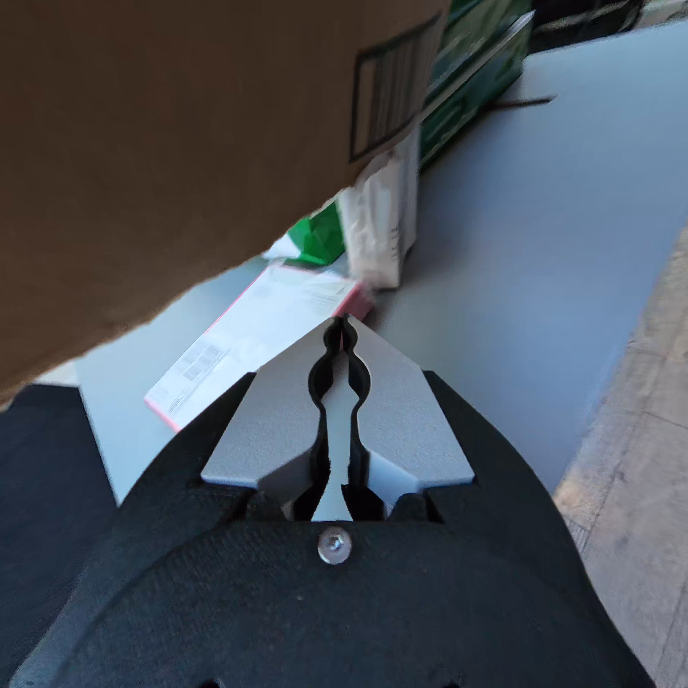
(1) If you measured straight from the surface at [83, 253] to the surface at [654, 124] with a ruler, what would you get? Roughly is fine. Write numbers in words.
Solution: Forty-two centimetres
(2) If you measured straight from the surface at [263, 118] to the surface at [211, 646] with a ruler, what would you get? Roughly is fine. Write numbers in words.
Solution: Thirteen centimetres
(3) If you measured straight from the surface at [510, 440] to the surface at [366, 82] with a ruler, what would you get? Roughly is fine. Write numbers in words.
Solution: Eighteen centimetres
(4) What depth does the camera see the surface at [211, 646] at? Roughly is fine. Write numbers in words.
Solution: Four centimetres
